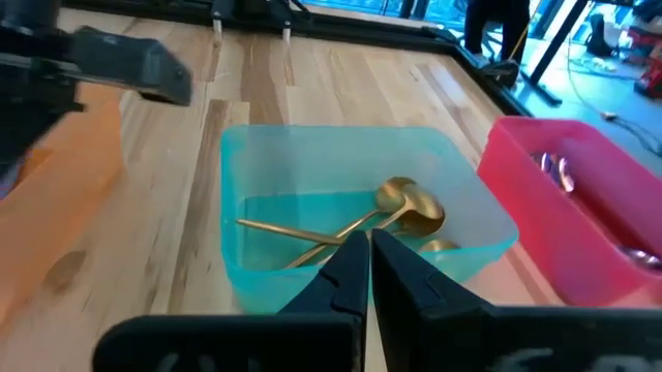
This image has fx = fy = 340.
Of the spot at (495, 32) and the spot at (593, 49), the more distant from the viewpoint is the spot at (593, 49).
The photo places the teal bin at (259, 164) at a depth of 1 foot.
In this image, the depth of the spot at (623, 95) is roughly 11 feet.
From the lens, the spot at (554, 88) is about 10 feet away.
The depth at the spot at (562, 83) is 11 feet.
For the spot at (196, 233) versus the spot at (365, 68), the deeper object is the spot at (365, 68).
As the crow flies, the spot at (593, 49) to the spot at (623, 95) is 3 feet.
The 3D distance between the spot at (495, 32) and the spot at (196, 233) comes to 12 feet.
